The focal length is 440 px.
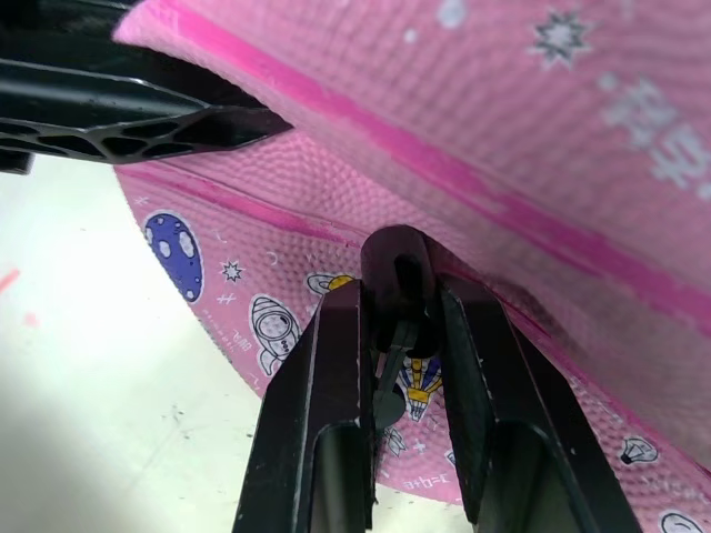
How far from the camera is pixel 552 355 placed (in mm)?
90

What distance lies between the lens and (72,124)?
0.07 meters

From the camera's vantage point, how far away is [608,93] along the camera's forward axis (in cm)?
5.2

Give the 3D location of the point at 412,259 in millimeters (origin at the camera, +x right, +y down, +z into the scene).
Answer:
(12, -1, 91)

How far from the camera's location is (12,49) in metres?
0.07

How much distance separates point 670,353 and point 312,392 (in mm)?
52

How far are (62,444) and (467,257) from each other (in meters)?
0.20

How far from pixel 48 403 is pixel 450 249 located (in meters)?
0.20

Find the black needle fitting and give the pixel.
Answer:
[396,273]

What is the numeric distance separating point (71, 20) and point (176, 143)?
0.03m

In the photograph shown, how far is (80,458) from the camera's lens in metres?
0.19

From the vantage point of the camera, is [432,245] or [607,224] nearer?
[607,224]

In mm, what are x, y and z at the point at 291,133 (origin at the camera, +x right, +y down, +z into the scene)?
(-12, -25, 84)

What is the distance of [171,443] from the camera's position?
7.34 inches

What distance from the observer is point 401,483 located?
118 mm

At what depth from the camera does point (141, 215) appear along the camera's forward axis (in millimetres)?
108

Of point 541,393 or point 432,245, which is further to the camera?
point 432,245
